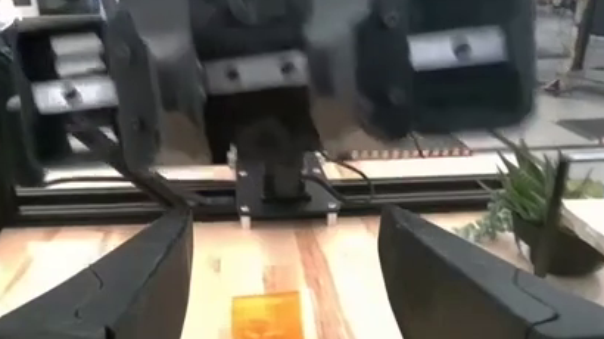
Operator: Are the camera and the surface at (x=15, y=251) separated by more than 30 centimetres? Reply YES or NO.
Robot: YES
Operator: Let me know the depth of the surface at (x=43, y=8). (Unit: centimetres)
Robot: roughly 434.9 centimetres
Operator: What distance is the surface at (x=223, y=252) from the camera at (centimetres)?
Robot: roughly 54.4 centimetres
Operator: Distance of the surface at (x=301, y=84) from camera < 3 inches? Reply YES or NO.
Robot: NO
